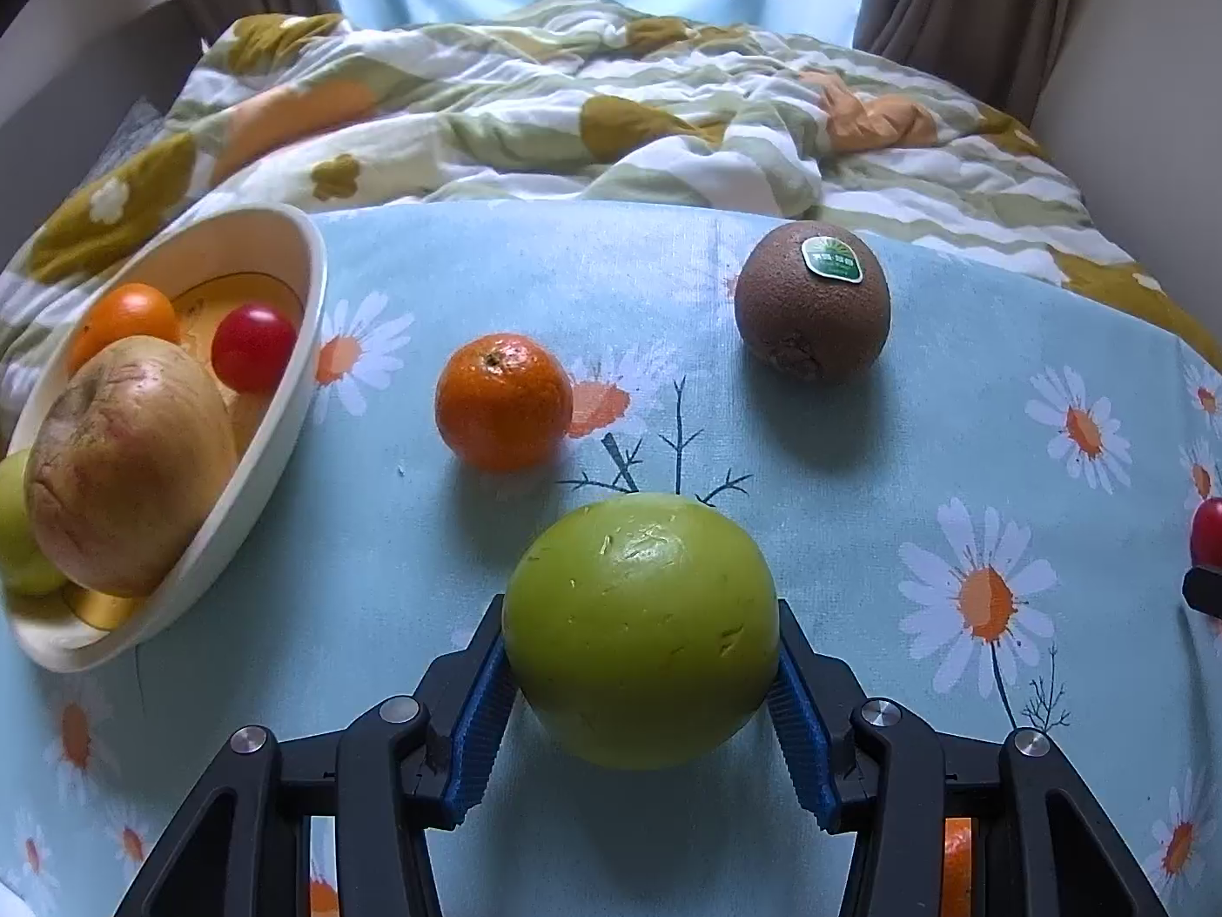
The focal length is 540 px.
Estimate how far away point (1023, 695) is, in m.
0.12
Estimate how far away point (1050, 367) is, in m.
0.18
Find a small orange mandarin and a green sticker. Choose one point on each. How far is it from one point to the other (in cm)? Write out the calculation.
Small orange mandarin: at (503, 404), depth ~ 12.7 cm
Green sticker: at (827, 255), depth ~ 14.3 cm
Offset across the image ~ 10.0 cm
Depth offset = 14.3 - 12.7 = 1.6 cm
Straight-line distance = sqrt(offset across the image**2 + depth offset**2) = sqrt(10.0**2 + 1.6**2) = 10.1 cm
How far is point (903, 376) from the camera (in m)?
0.17
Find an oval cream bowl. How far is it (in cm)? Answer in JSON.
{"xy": [246, 239], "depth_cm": 17.1}
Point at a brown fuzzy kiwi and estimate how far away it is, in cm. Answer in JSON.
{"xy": [812, 326], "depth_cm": 14.0}
